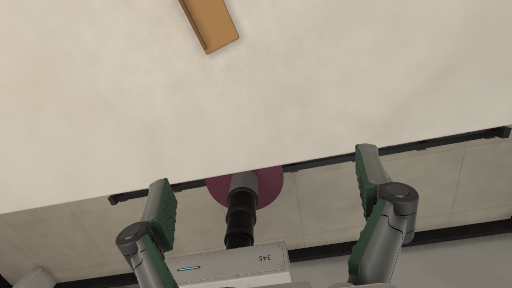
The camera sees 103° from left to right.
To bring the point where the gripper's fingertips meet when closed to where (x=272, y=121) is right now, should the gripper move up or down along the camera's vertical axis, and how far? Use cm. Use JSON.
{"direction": "up", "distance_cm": 8.6}

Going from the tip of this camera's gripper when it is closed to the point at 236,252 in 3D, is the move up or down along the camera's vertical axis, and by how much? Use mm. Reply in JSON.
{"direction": "down", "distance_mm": 301}

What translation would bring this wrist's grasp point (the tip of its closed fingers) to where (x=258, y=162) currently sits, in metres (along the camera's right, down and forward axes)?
(0.004, 0.033, 0.469)

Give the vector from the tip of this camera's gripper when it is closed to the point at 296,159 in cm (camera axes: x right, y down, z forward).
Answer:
(11.8, 2.3, 46.5)

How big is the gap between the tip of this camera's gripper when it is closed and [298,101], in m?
0.43

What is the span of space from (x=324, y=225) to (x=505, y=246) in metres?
1.34

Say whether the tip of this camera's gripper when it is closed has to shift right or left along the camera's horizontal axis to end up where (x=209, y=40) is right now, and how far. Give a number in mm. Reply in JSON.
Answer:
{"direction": "left", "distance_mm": 112}

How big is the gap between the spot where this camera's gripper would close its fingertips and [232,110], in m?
0.43

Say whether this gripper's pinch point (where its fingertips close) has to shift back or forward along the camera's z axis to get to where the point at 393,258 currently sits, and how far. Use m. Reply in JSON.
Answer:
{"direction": "back", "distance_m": 0.080}

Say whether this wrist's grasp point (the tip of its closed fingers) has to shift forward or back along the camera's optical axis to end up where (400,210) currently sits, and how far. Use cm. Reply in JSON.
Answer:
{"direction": "back", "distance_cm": 6.6}

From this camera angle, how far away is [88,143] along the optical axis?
0.60 meters

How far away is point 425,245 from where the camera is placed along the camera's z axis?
1.70m

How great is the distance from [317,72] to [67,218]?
2215 mm

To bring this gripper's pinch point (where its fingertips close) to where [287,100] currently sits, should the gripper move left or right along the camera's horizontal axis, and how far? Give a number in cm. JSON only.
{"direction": "right", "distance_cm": 8.1}

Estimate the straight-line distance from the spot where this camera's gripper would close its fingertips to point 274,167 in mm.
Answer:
1061

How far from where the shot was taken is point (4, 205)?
0.69 metres

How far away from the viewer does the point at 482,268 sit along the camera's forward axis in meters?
1.47

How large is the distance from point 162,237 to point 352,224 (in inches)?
75.67

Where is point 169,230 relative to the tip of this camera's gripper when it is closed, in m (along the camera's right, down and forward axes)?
(-0.056, 0.029, -0.030)

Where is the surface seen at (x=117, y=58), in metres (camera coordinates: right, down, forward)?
(-0.342, -0.211, 0.509)
